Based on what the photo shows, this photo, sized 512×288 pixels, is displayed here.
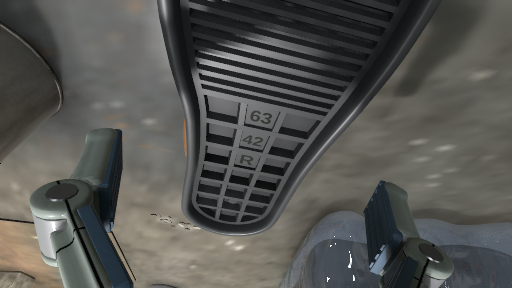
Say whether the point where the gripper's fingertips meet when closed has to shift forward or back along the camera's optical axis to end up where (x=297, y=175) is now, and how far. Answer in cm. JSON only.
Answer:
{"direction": "forward", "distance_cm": 3.6}

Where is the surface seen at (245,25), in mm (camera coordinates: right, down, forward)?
(-5, -52, 109)

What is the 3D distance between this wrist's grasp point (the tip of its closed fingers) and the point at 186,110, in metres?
0.048

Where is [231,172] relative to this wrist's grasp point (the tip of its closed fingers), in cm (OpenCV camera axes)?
(-1.6, 0.5, 5.3)

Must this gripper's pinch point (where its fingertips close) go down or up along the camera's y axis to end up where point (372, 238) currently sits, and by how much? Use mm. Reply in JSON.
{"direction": "down", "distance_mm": 26}

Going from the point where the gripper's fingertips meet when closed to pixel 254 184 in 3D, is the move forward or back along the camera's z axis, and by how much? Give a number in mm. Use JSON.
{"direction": "forward", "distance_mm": 60}

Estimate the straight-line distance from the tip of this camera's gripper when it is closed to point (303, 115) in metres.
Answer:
0.043

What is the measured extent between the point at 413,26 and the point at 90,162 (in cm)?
12.9

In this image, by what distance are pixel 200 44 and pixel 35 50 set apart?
5.33 inches

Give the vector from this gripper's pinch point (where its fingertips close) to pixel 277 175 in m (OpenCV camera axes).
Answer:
(0.017, 0.007, 0.051)

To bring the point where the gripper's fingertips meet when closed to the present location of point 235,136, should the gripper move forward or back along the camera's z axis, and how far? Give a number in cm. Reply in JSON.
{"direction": "forward", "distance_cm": 2.7}

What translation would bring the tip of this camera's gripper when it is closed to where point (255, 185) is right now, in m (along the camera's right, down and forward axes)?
(0.001, 0.016, 0.063)

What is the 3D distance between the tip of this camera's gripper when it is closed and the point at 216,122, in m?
0.041

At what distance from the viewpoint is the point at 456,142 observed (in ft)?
0.656

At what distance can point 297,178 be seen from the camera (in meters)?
0.163

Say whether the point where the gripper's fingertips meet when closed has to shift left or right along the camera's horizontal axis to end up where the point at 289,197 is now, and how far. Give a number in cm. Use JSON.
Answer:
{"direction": "right", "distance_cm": 2.5}

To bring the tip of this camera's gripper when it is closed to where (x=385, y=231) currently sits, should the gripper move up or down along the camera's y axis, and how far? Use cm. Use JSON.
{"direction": "down", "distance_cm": 1.9}

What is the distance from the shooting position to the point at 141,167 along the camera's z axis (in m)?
0.252

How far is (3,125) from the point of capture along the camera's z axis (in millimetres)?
149

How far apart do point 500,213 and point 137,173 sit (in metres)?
0.384
